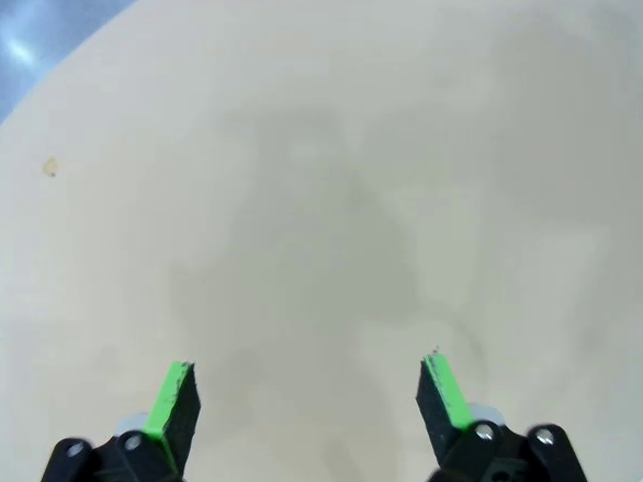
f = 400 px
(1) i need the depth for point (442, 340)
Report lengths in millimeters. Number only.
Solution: 235
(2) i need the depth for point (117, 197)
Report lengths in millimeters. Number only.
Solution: 264
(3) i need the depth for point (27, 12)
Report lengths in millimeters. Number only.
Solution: 1280
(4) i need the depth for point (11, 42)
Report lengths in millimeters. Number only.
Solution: 1261
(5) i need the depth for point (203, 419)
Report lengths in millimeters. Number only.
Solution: 239
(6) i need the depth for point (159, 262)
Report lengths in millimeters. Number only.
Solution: 255
